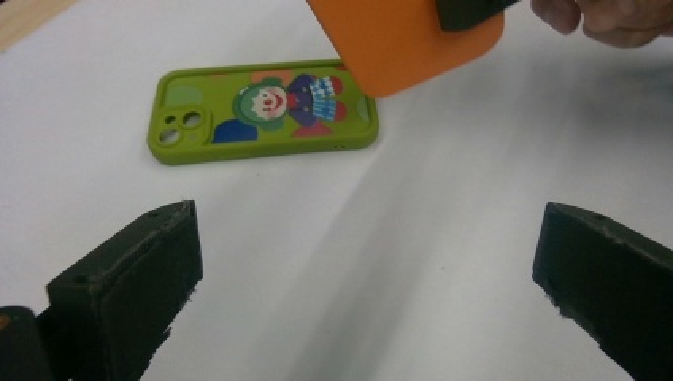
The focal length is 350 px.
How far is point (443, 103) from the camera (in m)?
0.252
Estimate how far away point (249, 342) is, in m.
0.176
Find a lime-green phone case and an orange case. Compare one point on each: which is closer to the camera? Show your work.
Lime-green phone case: at (291, 107), depth ≈ 23.5 cm
Orange case: at (396, 48), depth ≈ 16.0 cm
Depths: 16.0 < 23.5
Closer: orange case
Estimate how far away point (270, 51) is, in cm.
27.5
